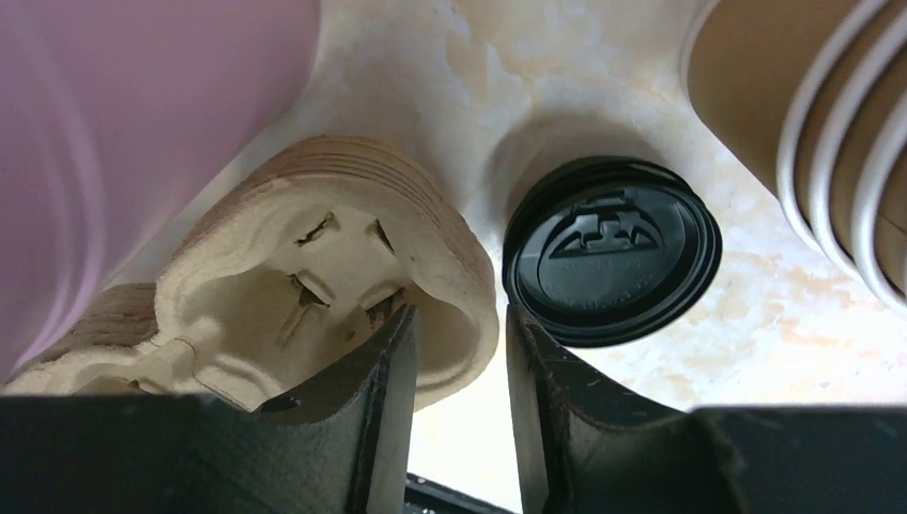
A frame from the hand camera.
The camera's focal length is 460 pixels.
To center on the black lid, the arm must translate right.
The fingertips would come level with the black lid after a forward move of 55 mm.
